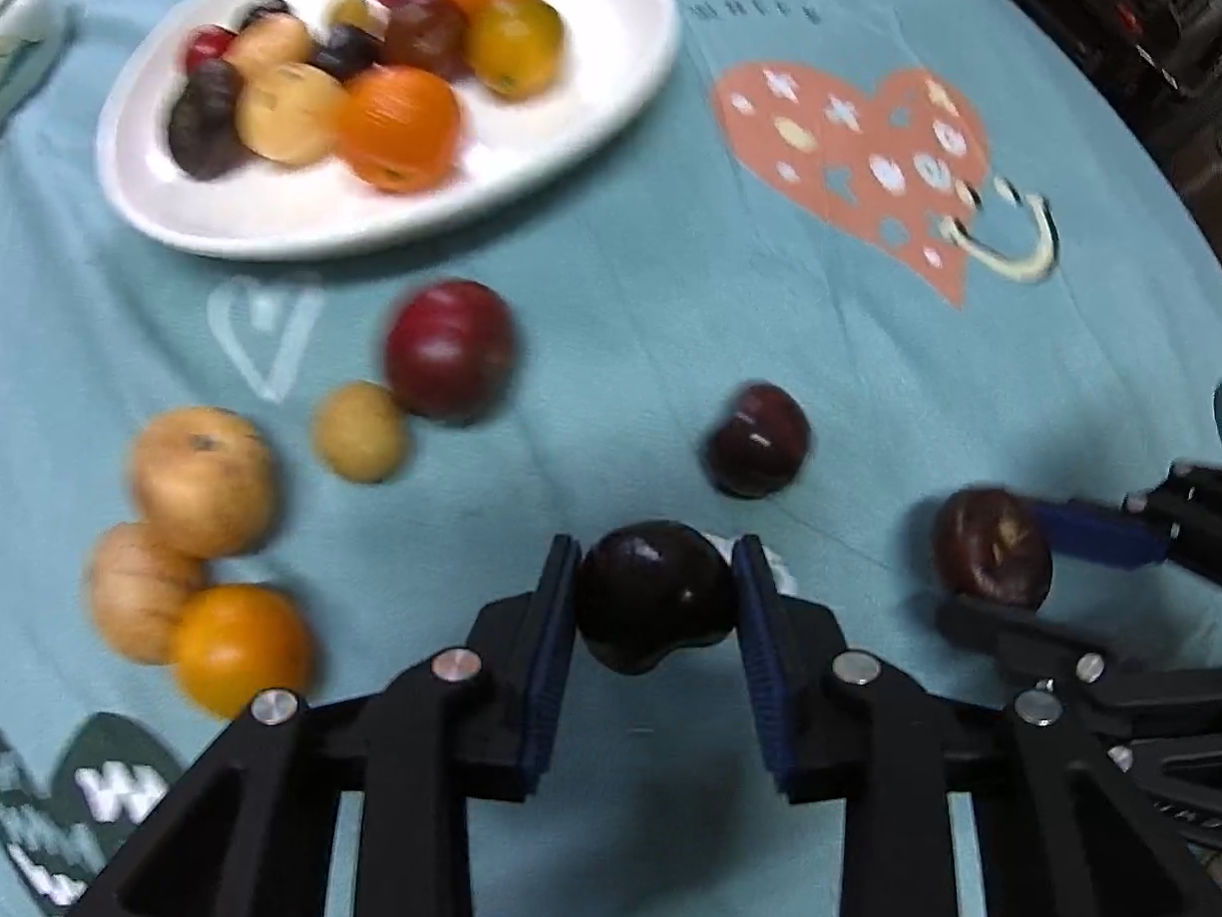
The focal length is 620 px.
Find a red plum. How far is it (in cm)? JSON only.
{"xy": [449, 350], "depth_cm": 15.1}
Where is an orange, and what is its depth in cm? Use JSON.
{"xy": [237, 648], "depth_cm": 11.3}
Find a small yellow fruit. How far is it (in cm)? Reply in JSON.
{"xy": [357, 428], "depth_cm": 15.0}
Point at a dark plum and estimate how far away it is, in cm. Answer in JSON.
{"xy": [655, 589], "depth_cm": 11.1}
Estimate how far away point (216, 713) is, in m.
0.112
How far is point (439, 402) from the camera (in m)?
0.155
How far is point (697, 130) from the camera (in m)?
0.232
